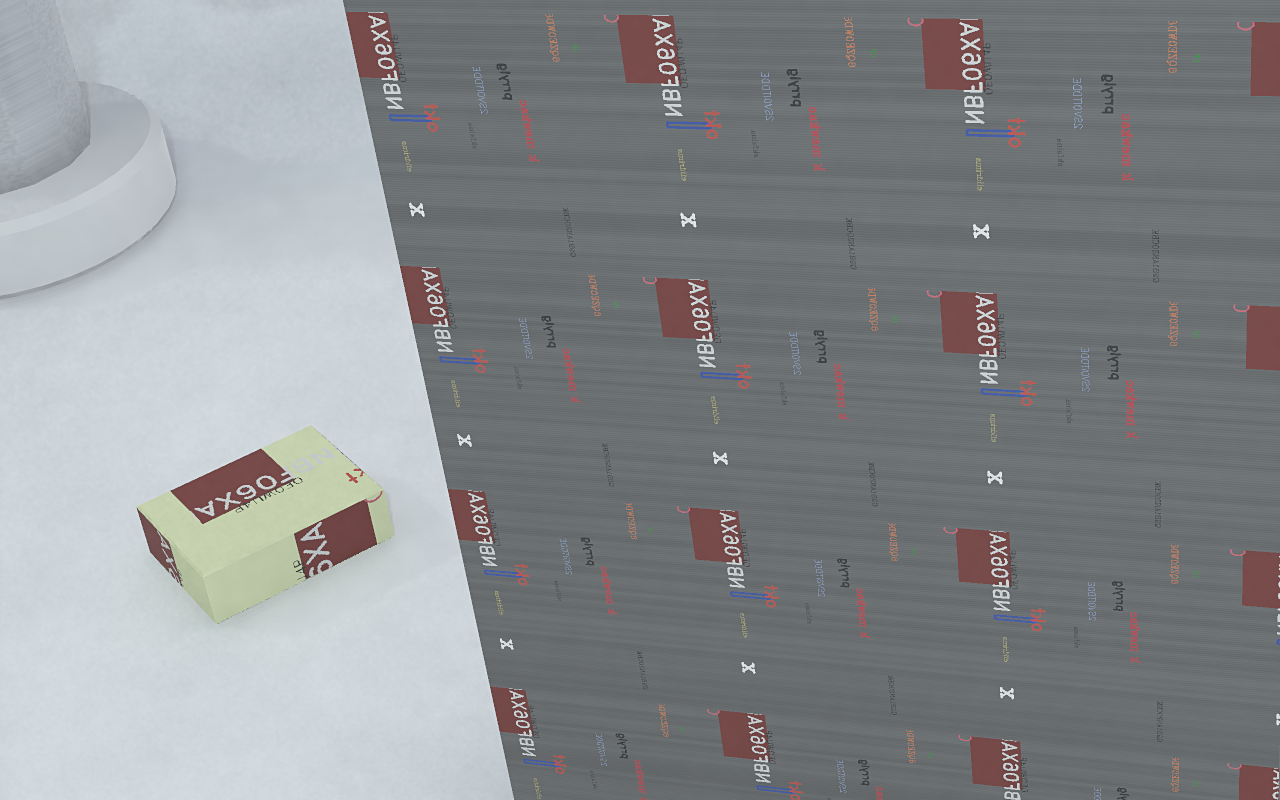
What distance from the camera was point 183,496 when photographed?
0.830 metres

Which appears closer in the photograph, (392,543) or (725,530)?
(725,530)

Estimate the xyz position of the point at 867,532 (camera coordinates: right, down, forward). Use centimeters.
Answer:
(5.6, 3.3, 58.9)

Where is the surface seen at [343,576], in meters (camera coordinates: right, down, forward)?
(-0.101, 0.060, 0.816)

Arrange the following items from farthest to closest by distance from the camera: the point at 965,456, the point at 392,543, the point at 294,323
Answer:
the point at 294,323 → the point at 392,543 → the point at 965,456

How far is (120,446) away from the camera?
2.956 ft

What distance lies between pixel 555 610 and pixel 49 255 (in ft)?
1.451

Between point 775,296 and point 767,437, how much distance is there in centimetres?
4.1

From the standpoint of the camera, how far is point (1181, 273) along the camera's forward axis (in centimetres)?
52.2

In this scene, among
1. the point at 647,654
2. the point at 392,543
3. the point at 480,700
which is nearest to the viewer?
the point at 647,654

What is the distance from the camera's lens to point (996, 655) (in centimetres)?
60.0

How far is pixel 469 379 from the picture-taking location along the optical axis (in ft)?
1.960

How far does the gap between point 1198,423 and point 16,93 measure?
60.7cm

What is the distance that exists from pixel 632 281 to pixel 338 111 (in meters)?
0.574

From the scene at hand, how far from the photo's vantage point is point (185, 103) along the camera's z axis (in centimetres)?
114.1

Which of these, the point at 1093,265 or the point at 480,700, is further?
the point at 480,700

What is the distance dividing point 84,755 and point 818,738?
0.255 metres

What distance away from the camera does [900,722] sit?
0.622 metres

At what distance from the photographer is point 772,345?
565 millimetres

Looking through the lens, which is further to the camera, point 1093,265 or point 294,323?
point 294,323

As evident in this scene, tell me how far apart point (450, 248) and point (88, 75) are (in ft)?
2.161

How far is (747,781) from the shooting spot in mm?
651

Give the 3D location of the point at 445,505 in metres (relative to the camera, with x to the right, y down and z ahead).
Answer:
(-0.069, 0.037, 0.843)
